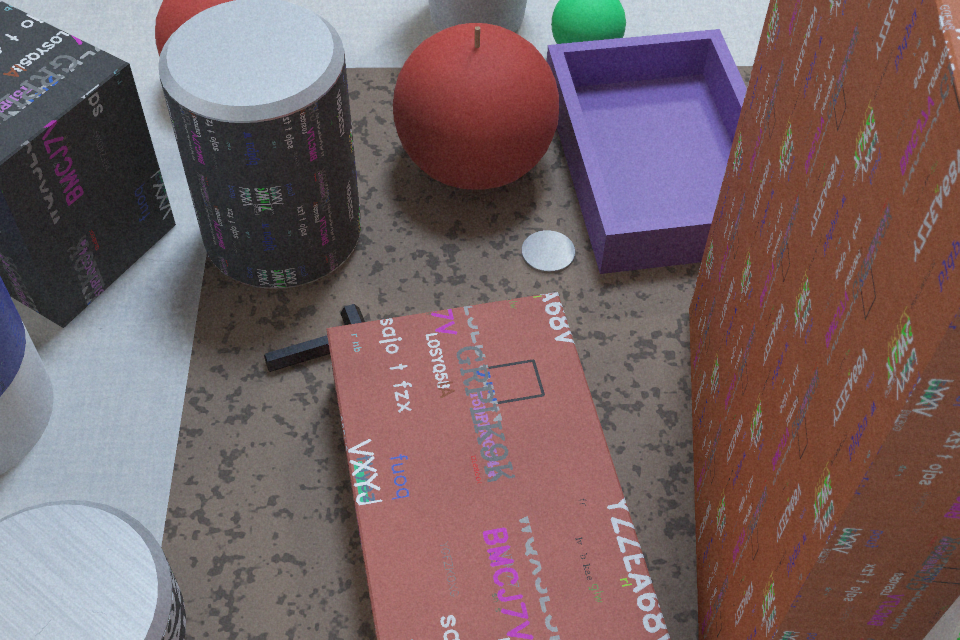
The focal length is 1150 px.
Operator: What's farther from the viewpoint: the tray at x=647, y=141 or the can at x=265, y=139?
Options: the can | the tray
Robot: the tray
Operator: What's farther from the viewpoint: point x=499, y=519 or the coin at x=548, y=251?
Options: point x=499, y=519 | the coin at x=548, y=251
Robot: the coin at x=548, y=251
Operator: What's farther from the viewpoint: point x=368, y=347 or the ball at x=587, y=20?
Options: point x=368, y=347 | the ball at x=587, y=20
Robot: the ball at x=587, y=20
